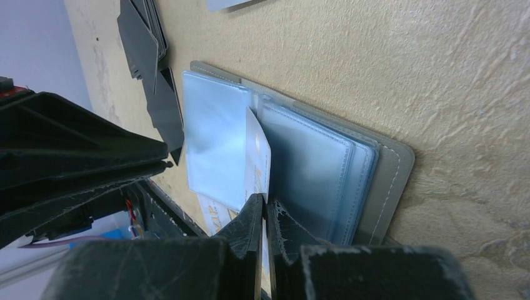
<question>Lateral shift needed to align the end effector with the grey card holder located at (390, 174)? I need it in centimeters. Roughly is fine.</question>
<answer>5 to the right</answer>
